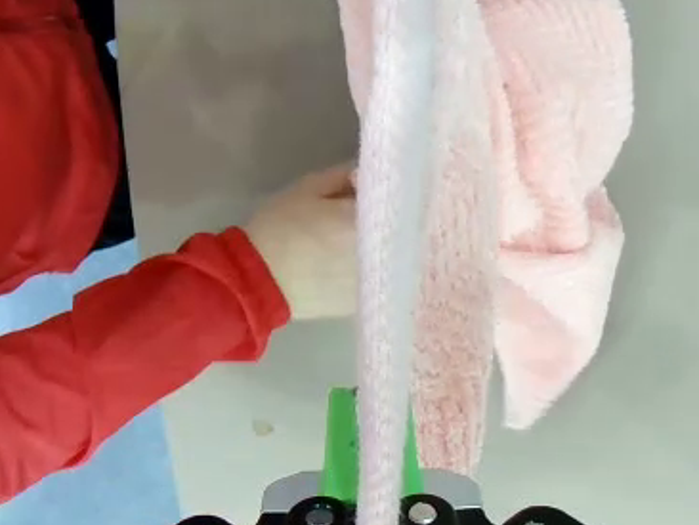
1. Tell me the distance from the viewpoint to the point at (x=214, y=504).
25.3 in
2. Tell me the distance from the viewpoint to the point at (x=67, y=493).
78.1 in
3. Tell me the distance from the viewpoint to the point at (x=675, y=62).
16.7 in
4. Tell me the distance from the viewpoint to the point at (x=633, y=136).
17.6 in
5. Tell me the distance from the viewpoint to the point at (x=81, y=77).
22.0 in
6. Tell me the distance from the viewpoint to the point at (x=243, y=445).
24.1 in
